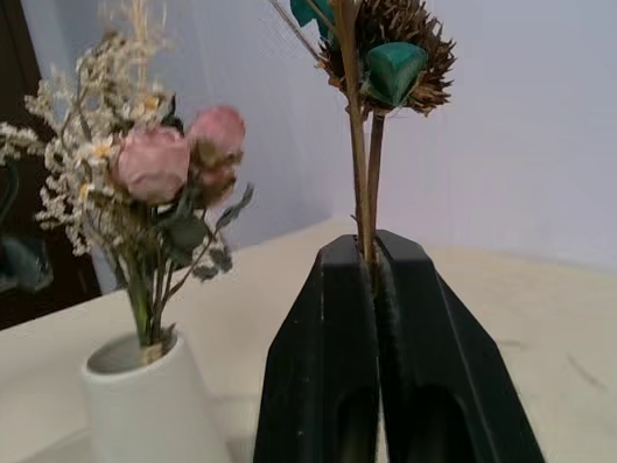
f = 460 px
the spot at pixel (435, 278) depth estimate	74 millimetres
the spot at pixel (207, 173) observed depth	266 millimetres
farther from camera (the spot at pixel (99, 450) vs the spot at pixel (420, 300))	the spot at pixel (99, 450)
far object the spot at pixel (137, 285) vs the spot at pixel (422, 287)	the spot at pixel (137, 285)
measured depth of the spot at pixel (107, 352)	268 millimetres
